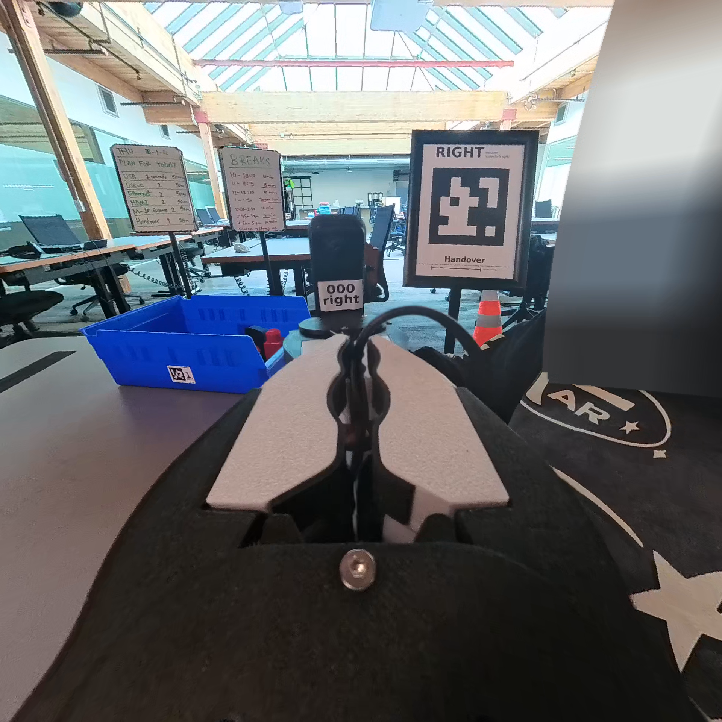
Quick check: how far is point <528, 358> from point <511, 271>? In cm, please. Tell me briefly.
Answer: A straight line from point <528, 358> to point <511, 271> would be 35.9 cm long.
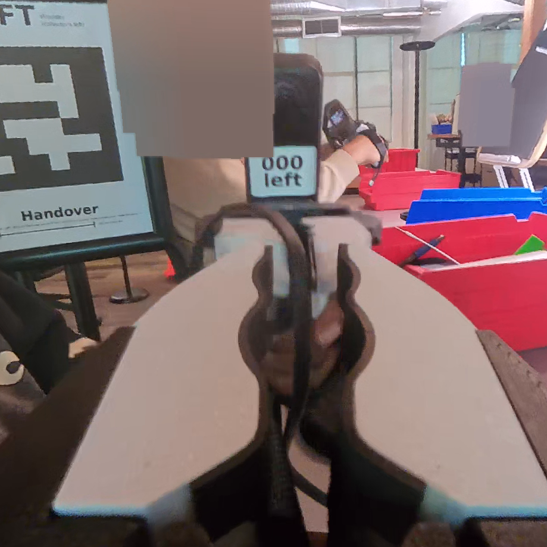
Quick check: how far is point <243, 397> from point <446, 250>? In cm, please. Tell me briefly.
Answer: A straight line from point <243, 397> to point <446, 250> would be 62.0 cm long.
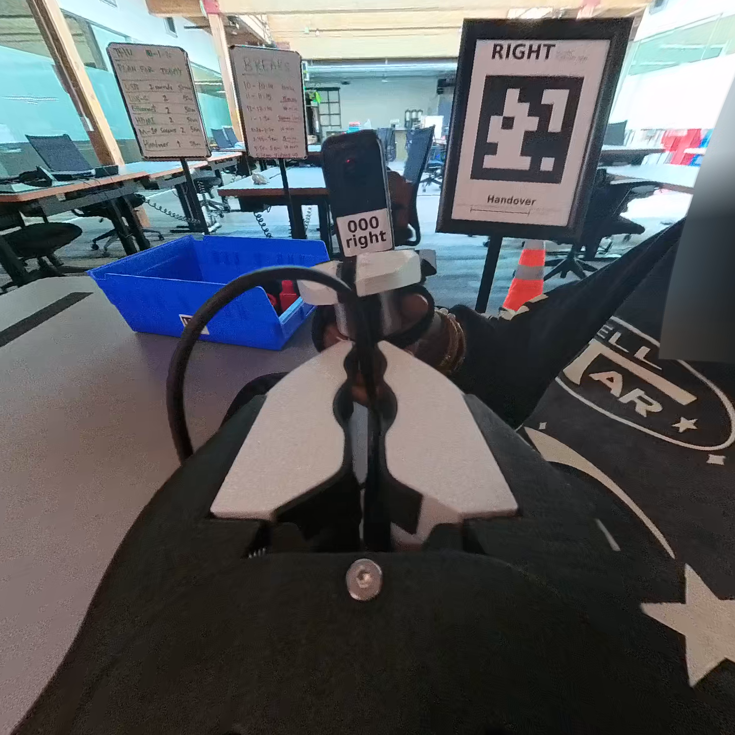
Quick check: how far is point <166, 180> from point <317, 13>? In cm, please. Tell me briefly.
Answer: A straight line from point <166, 180> to point <317, 13> would be 410.3 cm long.
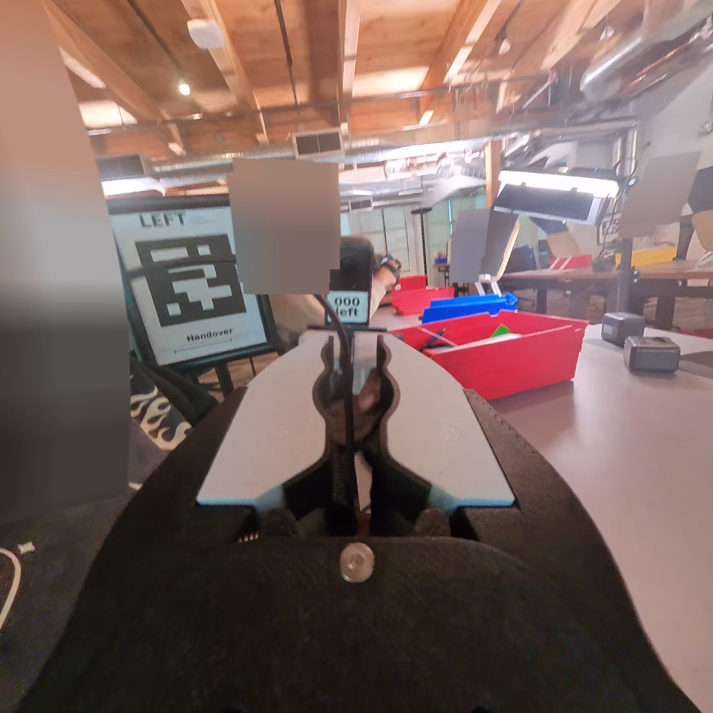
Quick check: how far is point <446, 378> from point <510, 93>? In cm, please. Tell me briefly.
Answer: A straight line from point <446, 378> to point <510, 93> would be 584.5 cm long.
